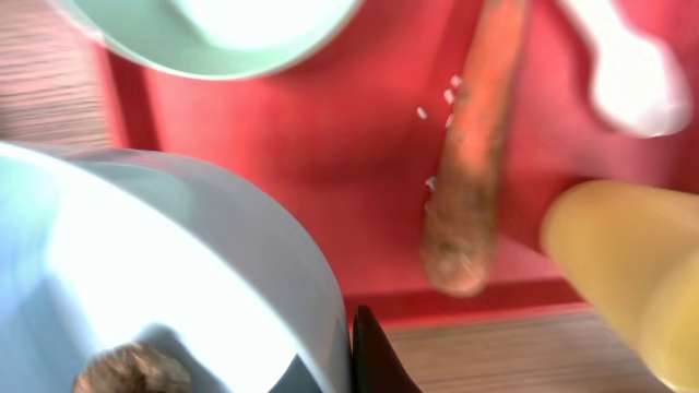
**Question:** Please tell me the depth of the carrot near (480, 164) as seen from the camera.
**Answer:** Approximately 16cm

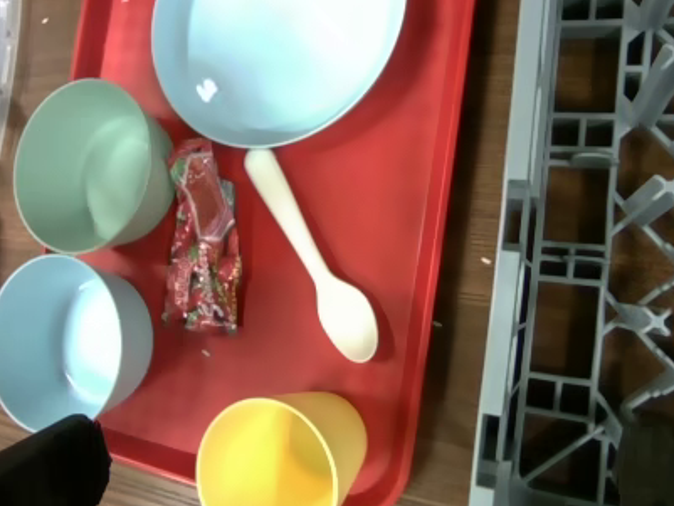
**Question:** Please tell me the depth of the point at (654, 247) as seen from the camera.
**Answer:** Approximately 28cm

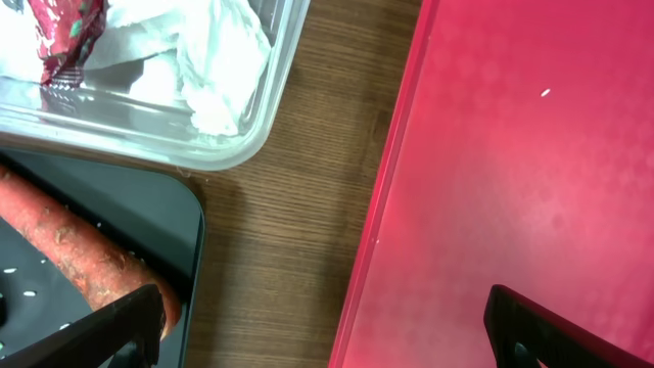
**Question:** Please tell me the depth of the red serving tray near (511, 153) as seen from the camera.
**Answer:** Approximately 23cm

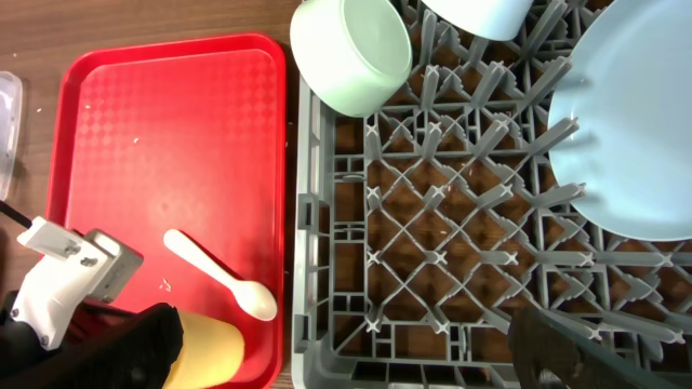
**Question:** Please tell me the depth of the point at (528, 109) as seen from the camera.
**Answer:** Approximately 35cm

